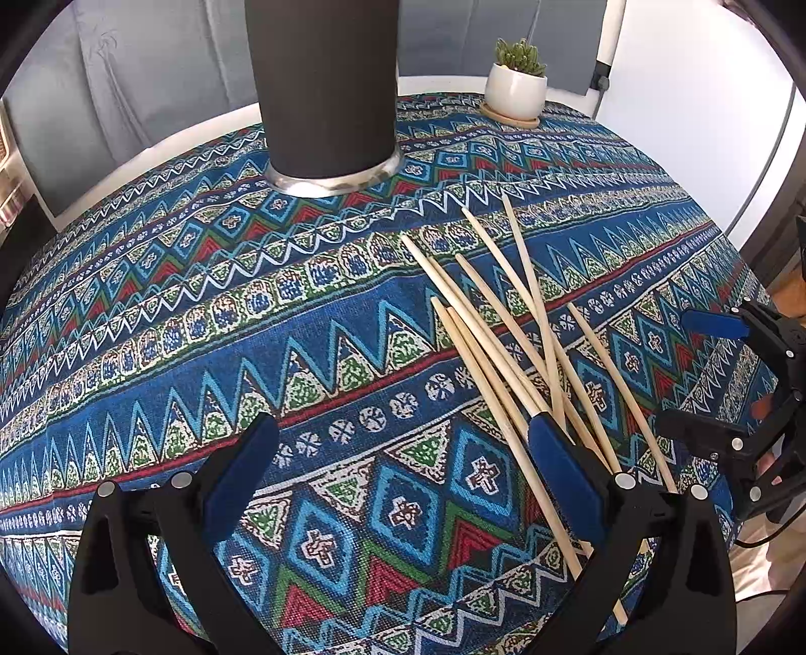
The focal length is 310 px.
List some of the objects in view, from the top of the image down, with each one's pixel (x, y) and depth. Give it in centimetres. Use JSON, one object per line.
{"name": "white plant pot", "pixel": [511, 93], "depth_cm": 28.0}
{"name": "wooden chopstick", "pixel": [601, 349], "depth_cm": 14.7}
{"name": "wooden chopstick", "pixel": [505, 365], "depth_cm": 13.7}
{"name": "wooden chopstick", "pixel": [557, 394], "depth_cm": 12.9}
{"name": "wooden chopstick", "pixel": [511, 407], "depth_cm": 12.8}
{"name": "wooden chopstick", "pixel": [581, 429], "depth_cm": 12.1}
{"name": "wooden chopstick", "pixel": [612, 461], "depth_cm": 11.3}
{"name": "patterned blue tablecloth", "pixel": [392, 513], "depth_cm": 10.5}

